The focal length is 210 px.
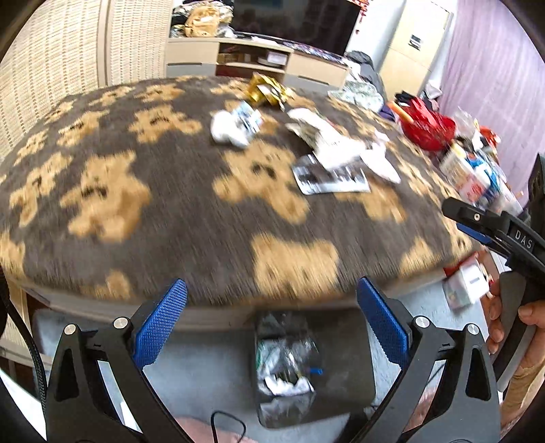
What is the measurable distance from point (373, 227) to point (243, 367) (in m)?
0.428

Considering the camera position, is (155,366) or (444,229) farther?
(155,366)

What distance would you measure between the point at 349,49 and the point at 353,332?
223.2 centimetres

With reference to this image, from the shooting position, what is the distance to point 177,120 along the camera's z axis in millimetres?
270

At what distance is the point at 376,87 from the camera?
1445 mm

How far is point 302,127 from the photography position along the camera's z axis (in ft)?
0.917

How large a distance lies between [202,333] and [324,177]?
438 mm

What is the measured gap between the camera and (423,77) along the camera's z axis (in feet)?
3.925

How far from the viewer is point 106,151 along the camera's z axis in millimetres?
198

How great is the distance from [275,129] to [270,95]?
0.087 metres

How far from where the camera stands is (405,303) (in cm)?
60.9

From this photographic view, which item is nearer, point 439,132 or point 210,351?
point 210,351

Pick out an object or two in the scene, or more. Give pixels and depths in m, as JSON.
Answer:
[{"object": "dark trash bin", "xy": [341, 368], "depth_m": 0.317}, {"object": "crumpled white tissue", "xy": [227, 131], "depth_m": 0.234}]

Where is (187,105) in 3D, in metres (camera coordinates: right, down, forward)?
(-0.152, -0.203, 0.310)

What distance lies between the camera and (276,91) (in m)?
0.345

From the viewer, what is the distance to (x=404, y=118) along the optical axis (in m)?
0.490

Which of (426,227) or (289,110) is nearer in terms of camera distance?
(426,227)

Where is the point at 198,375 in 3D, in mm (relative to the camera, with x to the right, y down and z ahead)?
(-174, 361, 366)
